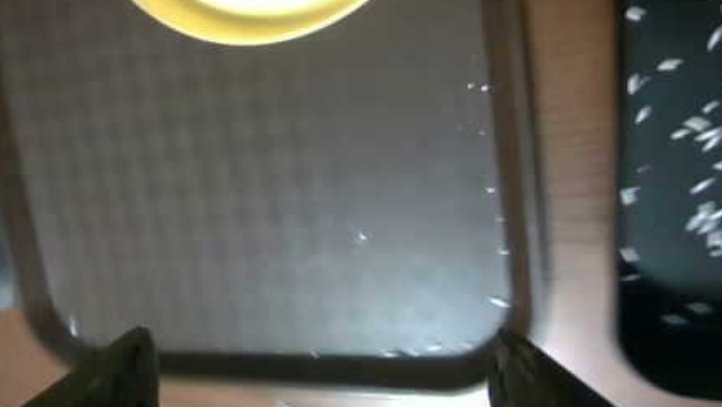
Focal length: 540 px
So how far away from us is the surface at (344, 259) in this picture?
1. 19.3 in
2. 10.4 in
2.
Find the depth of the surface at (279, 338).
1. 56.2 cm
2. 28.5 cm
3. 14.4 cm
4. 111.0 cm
2.
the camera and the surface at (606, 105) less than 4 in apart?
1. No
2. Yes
1.
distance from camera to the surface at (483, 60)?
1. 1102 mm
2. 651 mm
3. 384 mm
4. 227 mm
4.
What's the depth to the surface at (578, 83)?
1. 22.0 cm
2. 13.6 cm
1.
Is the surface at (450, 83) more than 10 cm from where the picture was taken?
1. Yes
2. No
1.
